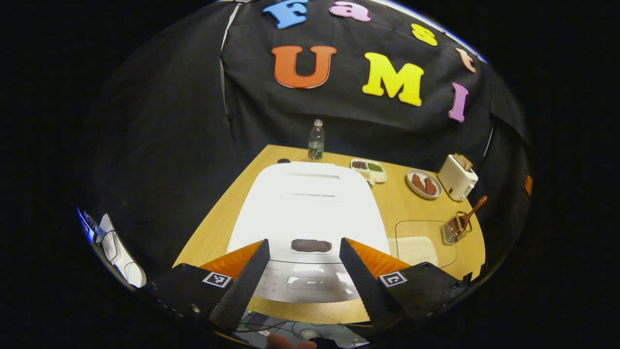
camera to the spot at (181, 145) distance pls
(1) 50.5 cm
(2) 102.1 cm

(1)

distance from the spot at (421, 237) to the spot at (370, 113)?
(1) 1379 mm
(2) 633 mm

(2)

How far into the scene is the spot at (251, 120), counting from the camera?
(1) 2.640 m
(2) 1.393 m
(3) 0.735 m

(3)

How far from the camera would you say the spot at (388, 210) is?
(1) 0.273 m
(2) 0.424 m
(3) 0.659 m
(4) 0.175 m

(2)

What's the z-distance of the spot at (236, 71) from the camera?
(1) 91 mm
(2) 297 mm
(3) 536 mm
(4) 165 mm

(3)

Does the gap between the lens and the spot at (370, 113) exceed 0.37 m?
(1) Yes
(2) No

(1)

